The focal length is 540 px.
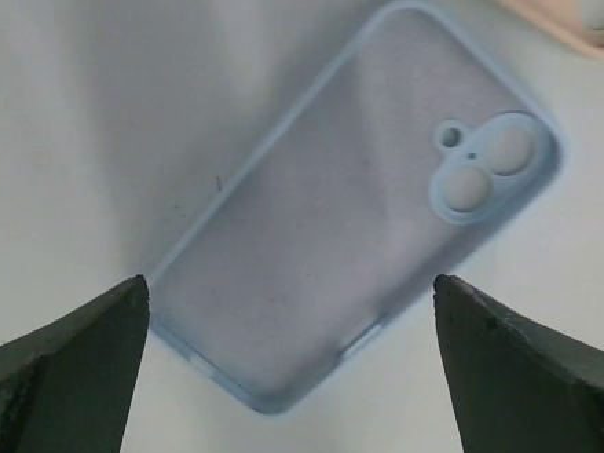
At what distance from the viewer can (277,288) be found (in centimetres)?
20.0

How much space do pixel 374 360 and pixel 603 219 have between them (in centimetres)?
9.5

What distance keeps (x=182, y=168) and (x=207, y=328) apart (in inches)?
2.54

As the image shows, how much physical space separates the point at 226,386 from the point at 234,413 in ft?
0.060

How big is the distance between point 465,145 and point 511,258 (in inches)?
1.73

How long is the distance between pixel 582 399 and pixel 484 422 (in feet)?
0.139

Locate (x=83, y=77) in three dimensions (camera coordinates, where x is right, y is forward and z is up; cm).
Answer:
(-7.6, 18.4, 5.1)

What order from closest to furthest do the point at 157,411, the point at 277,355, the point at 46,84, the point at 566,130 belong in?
1. the point at 566,130
2. the point at 46,84
3. the point at 277,355
4. the point at 157,411

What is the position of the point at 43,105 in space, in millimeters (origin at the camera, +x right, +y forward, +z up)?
(-92, 190, 43)

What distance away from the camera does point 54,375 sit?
89mm

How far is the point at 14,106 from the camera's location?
19.3 cm

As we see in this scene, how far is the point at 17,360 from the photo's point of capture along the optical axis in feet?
0.290

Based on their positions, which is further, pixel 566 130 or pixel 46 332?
pixel 566 130

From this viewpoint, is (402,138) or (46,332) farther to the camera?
(402,138)

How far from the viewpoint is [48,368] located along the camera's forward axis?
0.087m

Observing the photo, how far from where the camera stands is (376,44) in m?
0.163

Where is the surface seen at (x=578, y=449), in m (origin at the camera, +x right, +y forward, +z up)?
(0.038, 0.074, -0.031)

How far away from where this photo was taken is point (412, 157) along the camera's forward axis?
174 millimetres

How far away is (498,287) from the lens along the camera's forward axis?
0.619ft

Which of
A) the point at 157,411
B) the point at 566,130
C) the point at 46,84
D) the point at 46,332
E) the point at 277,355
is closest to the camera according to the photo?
the point at 46,332

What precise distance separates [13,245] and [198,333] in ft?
0.274

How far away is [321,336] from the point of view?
0.205m

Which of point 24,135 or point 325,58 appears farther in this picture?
point 24,135
